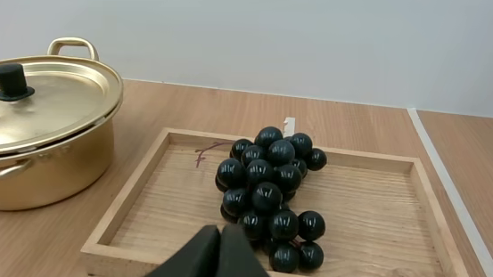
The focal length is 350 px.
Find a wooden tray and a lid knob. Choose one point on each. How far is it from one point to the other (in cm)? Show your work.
Wooden tray: pixel (393, 267), depth: about 25.3 cm
Lid knob: pixel (8, 76), depth: about 27.3 cm
Offset across the image: about 33.3 cm
Depth offset = 27.3 - 25.3 = 2.0 cm
Distance = sqrt(offset across the image^2 + depth offset^2) = sqrt(33.3^2 + 2.0^2) = 33.4 cm
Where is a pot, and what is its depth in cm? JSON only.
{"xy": [46, 108], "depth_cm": 28.1}
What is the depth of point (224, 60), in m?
0.469
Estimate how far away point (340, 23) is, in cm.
42.3
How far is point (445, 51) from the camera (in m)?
0.426
